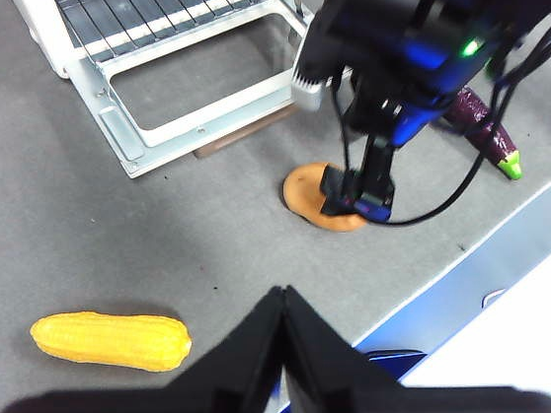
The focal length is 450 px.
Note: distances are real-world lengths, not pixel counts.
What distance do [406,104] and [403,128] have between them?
26 millimetres

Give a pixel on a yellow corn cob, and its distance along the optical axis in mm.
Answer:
[112, 341], 379 mm

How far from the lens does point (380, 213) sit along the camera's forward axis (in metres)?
0.40

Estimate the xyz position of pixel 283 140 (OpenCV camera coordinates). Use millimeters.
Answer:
(10, -78, 525)

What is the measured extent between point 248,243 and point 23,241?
22.1 centimetres

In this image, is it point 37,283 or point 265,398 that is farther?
point 37,283

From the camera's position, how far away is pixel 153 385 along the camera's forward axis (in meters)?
0.40

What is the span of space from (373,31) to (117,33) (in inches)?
13.39

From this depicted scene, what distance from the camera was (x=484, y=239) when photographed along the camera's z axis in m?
0.50

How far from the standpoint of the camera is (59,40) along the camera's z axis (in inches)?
18.09

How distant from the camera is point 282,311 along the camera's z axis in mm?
111

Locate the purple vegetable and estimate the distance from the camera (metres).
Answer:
[482, 132], 0.533 metres

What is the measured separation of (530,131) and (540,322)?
0.802 ft

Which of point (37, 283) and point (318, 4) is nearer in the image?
point (37, 283)

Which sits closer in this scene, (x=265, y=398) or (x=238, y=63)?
(x=265, y=398)

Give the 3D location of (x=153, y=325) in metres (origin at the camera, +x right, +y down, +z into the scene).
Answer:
(-0.105, 0.103, 0.388)

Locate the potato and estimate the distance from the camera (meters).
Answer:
(313,193), 0.466 meters

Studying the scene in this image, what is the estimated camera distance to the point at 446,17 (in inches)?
10.02

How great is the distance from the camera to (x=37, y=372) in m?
0.40

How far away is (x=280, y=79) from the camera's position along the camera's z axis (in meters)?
0.50
